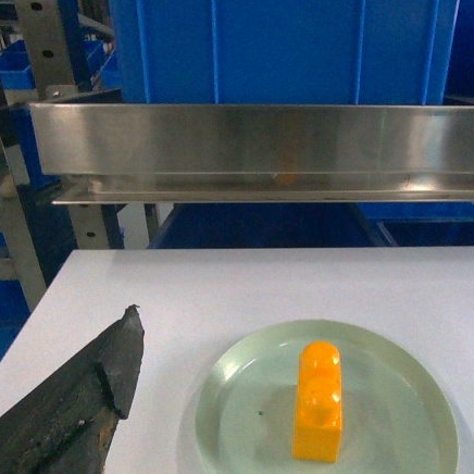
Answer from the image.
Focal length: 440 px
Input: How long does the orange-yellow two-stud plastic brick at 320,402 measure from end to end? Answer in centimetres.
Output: 7.8 cm
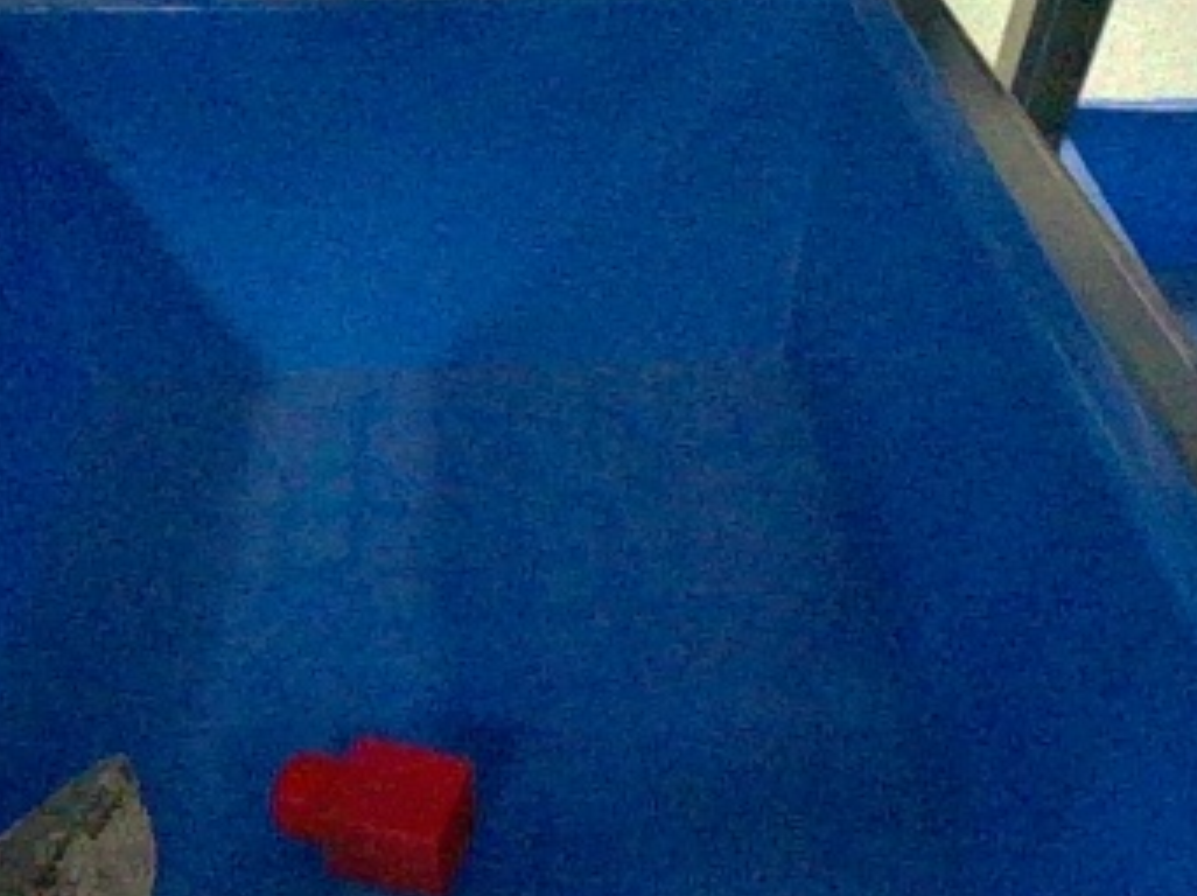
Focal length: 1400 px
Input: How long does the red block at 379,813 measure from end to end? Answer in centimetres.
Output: 6.2 cm
